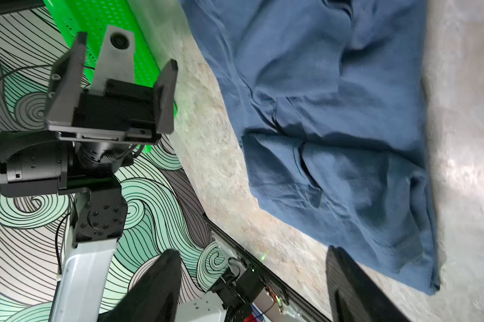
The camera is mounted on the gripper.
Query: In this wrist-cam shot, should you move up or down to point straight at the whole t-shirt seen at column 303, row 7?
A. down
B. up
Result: B
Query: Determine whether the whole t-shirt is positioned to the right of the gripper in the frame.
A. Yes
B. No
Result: A
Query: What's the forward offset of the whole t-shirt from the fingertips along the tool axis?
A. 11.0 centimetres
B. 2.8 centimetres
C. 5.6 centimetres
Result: A
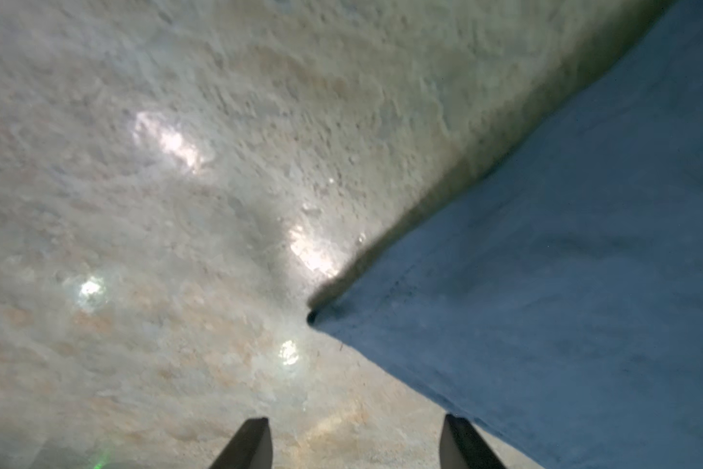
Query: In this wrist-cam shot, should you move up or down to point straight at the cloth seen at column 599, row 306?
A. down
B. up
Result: B
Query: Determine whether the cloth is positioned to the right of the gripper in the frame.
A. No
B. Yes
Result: B
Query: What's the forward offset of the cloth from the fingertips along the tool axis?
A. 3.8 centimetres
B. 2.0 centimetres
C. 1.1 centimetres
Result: A
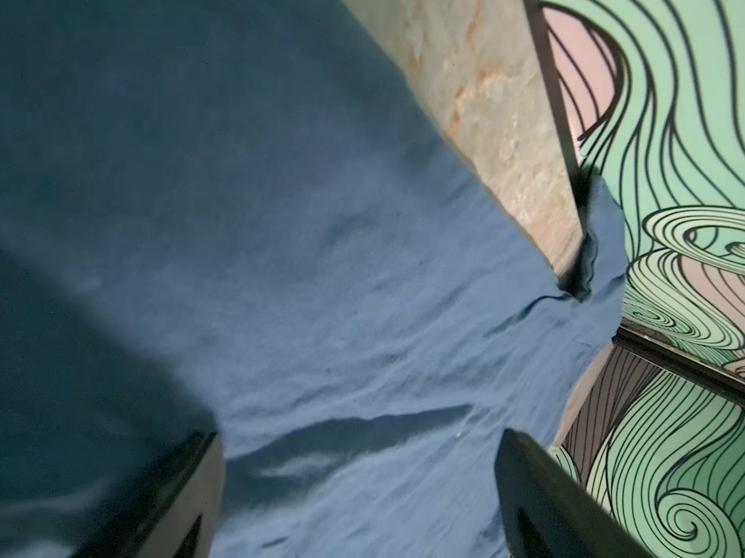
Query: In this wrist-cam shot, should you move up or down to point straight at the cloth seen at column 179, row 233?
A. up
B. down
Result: A
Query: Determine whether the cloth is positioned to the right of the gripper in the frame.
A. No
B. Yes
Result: A
